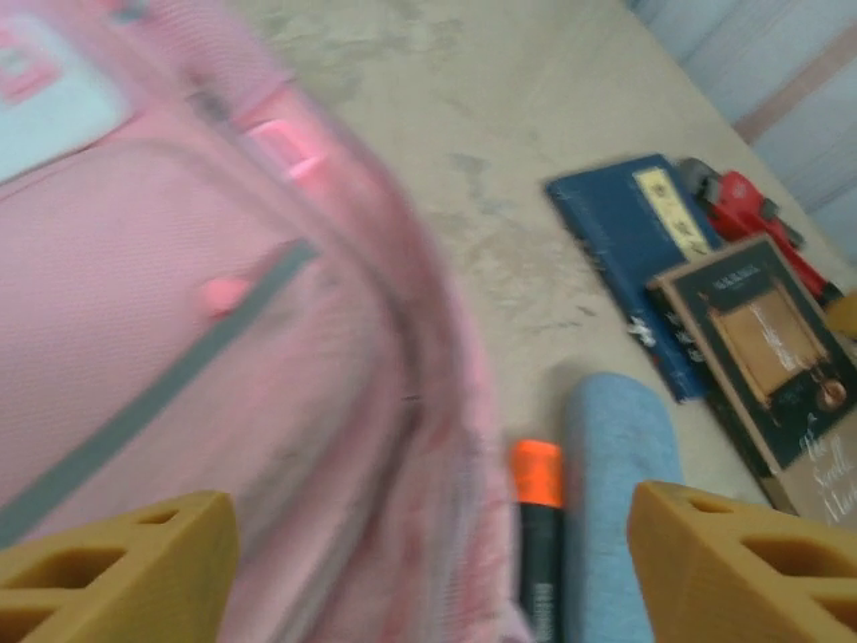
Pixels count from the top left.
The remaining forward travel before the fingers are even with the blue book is 33.0 centimeters.
